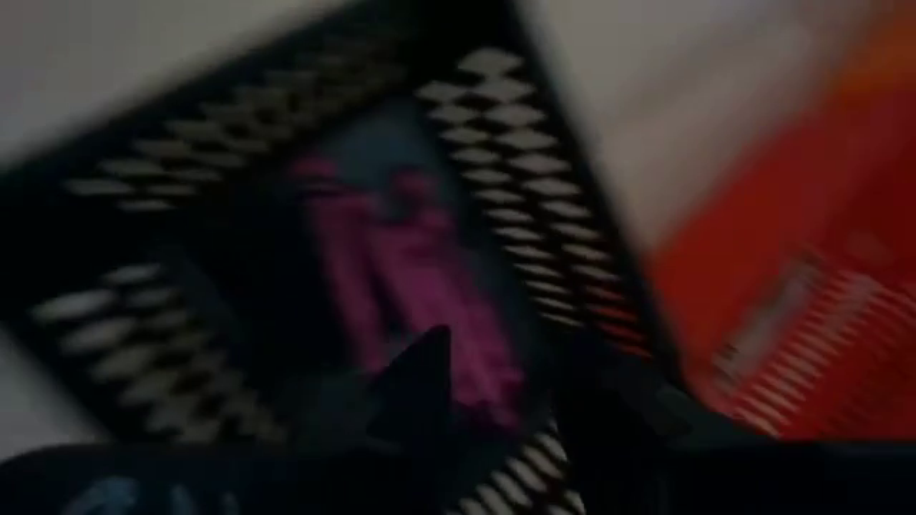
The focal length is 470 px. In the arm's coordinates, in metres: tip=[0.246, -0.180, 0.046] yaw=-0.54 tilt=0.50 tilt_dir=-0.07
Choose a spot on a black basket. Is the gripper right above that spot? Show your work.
Black basket: at (358, 272)
Spot straight below the gripper: (427, 301)
Error right in the picture ~ -0.021 m
Error up in the picture ~ 0.010 m
Picture right, in the arm's axes = (cos(yaw), sin(yaw)) = (cos(-0.54), sin(-0.54)) = (0.858, -0.514)
Picture up, in the arm's axes = (-sin(yaw), cos(yaw)) = (0.514, 0.858)
Move = error right * picture right + error up * picture up = -0.021 * (0.858, -0.514) + 0.010 * (0.514, 0.858) = (-0.013, 0.019) m
Target = tip + move = (0.246, -0.180) + (-0.013, 0.019) = (0.233, -0.161) m
Length of the move = sqrt((-0.013)**2 + 0.019**2) = 0.023 m
Lined up (within 0.02 m)? 0.023 >= 0.02, so no
